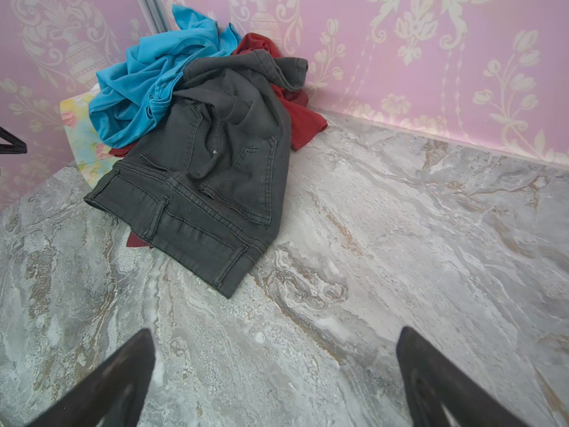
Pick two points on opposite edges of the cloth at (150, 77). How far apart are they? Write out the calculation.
Real size ≈ 32.0 cm
Edge pixels: (94, 127), (214, 21)
Apparent size = √((214 − 94)² + (127 − 21)²) = 160 px
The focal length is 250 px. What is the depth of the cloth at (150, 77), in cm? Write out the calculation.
Distance = focal length × real size / apparent size = 250 × 32.0 / 160 = 50.0 cm
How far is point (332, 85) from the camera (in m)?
0.50
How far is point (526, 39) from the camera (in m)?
0.31
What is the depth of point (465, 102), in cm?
39.2
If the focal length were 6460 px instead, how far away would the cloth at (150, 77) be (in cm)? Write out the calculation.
Distance = focal length × real size / apparent size = 6460 × 32.0 / 160 = 1292.0 cm
